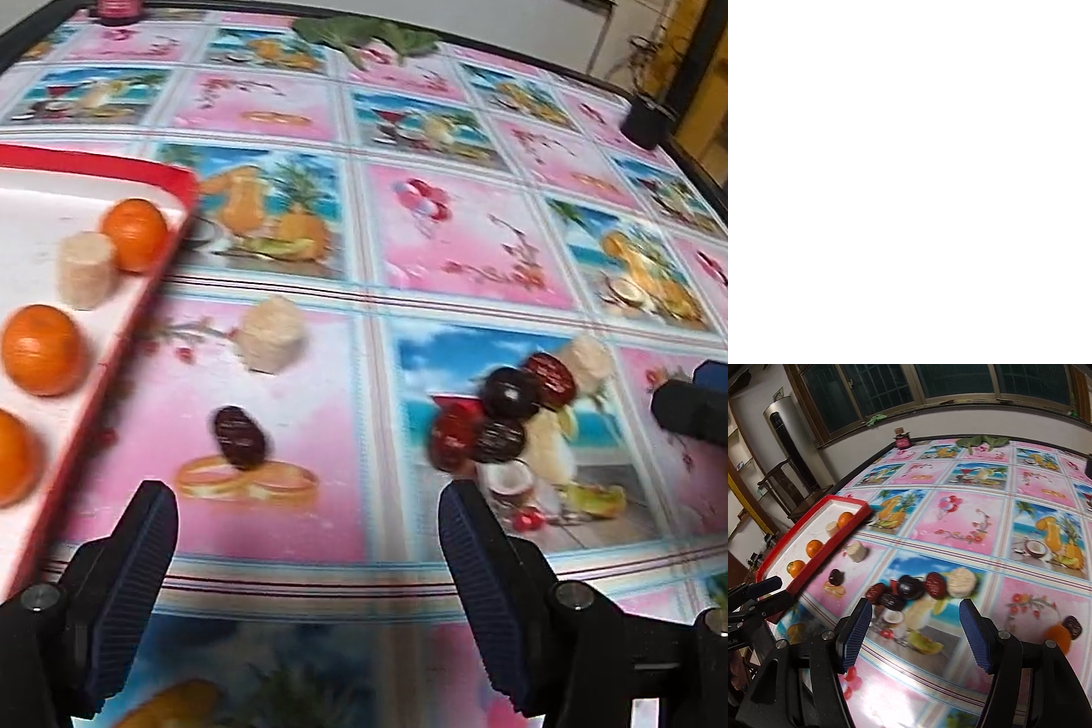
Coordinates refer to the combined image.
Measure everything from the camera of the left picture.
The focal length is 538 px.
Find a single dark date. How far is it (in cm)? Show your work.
Pixel: (240, 436)
Opposite edges: (220, 409), (257, 467)
Size in the image = √((257 − 220)² + (467 − 409)²) = 69 px
True size ≈ 2.6 cm
Depth = focal length × true size ÷ size in the image = 538 × 2.6 ÷ 69 = 20.3 cm
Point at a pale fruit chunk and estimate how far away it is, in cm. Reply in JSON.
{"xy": [86, 271], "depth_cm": 22.1}
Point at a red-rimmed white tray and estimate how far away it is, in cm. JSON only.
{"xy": [56, 157], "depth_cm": 27.8}
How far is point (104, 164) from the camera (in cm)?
27.9
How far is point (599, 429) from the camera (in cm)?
24.4
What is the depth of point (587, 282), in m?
0.323
